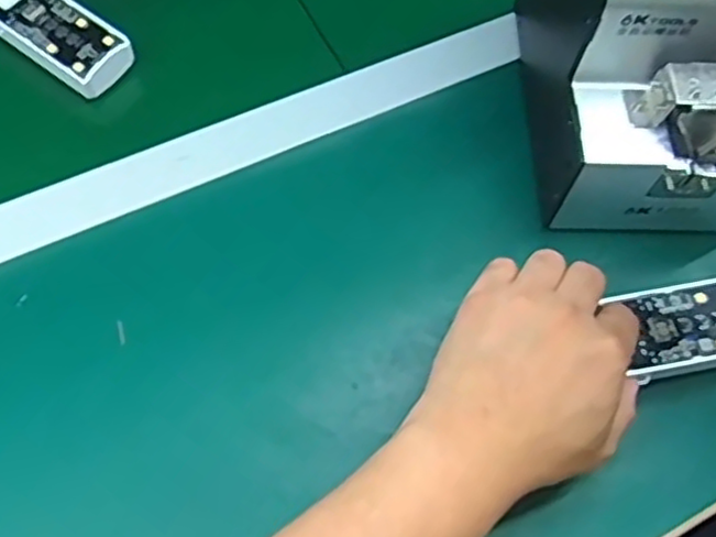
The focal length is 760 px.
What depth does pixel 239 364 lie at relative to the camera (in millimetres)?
430

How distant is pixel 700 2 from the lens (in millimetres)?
371

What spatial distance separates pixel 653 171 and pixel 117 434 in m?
0.32

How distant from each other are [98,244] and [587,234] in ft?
0.97

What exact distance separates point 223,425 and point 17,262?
0.15m

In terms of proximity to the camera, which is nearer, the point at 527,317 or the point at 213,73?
the point at 527,317

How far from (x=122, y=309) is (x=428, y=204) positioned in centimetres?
19.4

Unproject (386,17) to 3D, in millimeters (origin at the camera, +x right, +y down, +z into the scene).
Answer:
(26, -227, 670)

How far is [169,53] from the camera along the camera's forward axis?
628 mm

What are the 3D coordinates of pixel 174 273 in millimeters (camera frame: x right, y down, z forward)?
(-106, 3, 435)

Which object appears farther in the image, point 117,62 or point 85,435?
point 117,62

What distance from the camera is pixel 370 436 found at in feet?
1.37

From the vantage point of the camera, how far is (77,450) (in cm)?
40.8

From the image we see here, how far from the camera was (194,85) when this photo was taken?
62.9cm

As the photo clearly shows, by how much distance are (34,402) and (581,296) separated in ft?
0.96

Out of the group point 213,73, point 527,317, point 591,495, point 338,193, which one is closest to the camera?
point 527,317

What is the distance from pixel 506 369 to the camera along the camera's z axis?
34.4cm

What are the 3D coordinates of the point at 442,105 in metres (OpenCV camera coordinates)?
(0.056, -0.109, 0.497)

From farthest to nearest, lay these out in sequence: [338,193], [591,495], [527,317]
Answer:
[338,193]
[591,495]
[527,317]

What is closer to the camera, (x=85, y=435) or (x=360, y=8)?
(x=85, y=435)

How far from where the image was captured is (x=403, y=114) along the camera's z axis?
1.599 ft

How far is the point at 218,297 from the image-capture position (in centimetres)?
43.4

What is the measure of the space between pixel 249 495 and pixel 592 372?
0.19 m
